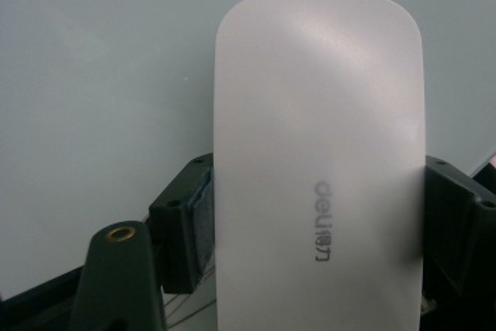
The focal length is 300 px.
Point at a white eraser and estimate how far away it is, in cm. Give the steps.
Position in the image: (317, 166)
Edges: (215, 165), (423, 165)
Size in the image = 423 - 215 = 208 px
Real size ~ 6.2 cm
Depth = focal length * real size / size in the image = 300 * 6.2 / 208 = 8.9 cm
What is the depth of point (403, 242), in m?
0.088
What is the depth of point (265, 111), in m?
0.088
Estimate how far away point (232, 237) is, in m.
0.089
